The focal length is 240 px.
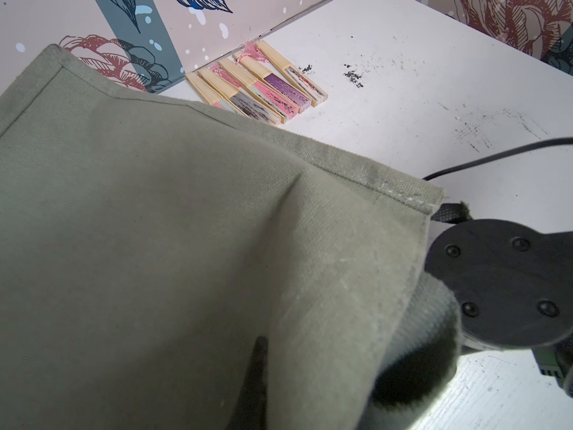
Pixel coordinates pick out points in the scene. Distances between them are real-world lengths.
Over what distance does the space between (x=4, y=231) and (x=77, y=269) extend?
2.05 inches

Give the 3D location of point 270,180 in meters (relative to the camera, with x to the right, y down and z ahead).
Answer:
(-0.008, -0.015, 0.111)

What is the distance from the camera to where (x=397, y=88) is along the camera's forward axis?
0.446 meters

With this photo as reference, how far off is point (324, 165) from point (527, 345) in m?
0.113

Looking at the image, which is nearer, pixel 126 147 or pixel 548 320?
pixel 548 320

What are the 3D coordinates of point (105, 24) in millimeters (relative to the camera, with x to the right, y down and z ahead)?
(-294, -288, 364)

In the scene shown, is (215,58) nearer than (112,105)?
No

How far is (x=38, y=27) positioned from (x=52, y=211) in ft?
1.272

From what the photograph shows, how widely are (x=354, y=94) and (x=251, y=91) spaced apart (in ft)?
0.607

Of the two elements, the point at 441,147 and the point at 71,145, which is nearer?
the point at 71,145

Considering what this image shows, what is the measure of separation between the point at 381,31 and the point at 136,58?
0.495 meters

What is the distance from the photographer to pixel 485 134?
0.401 m

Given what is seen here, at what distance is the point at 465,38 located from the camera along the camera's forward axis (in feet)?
1.657

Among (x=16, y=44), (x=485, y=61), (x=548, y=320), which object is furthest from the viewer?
(x=485, y=61)

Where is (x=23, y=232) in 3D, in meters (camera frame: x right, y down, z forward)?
(-0.148, 0.009, 0.124)

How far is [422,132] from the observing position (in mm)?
402

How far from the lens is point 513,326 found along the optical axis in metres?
0.115

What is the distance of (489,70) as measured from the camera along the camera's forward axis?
18.33 inches

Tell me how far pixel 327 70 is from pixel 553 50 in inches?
17.14

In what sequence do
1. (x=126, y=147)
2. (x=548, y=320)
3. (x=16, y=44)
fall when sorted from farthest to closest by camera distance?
(x=16, y=44)
(x=126, y=147)
(x=548, y=320)

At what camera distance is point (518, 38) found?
523 millimetres

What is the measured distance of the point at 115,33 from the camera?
14.91 inches

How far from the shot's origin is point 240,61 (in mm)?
469
